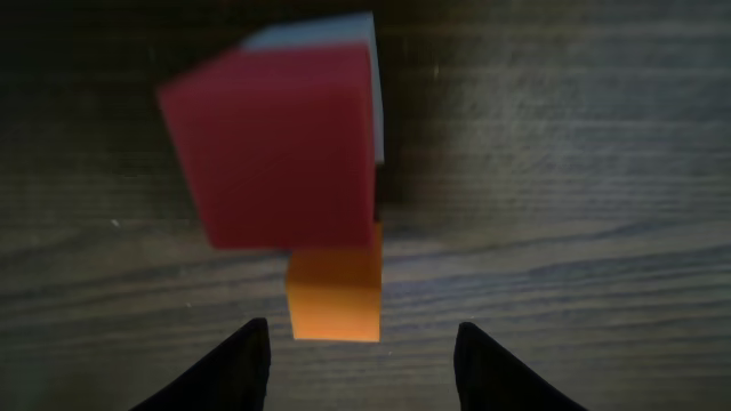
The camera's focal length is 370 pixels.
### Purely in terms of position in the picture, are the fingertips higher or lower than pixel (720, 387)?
Higher

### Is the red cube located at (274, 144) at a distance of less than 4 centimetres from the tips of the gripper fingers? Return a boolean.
False

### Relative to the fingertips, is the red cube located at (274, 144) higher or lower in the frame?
Higher

